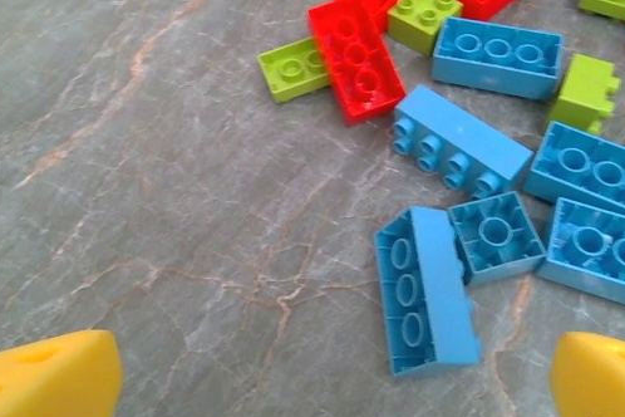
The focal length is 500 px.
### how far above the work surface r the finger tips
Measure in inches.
Approximately 5 inches

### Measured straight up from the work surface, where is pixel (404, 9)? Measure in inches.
Approximately 1 inch

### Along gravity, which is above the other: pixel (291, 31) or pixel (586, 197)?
Pixel (586, 197)

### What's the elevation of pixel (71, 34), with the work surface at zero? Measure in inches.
Approximately 0 inches

